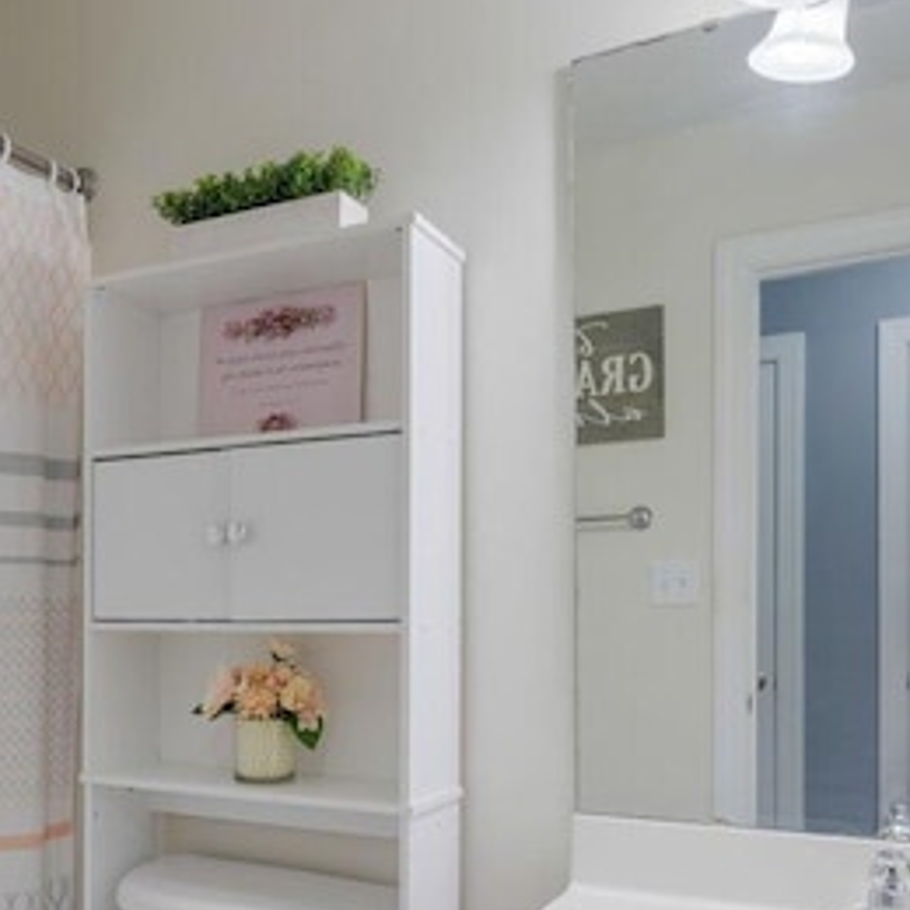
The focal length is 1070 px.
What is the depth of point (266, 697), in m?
1.677
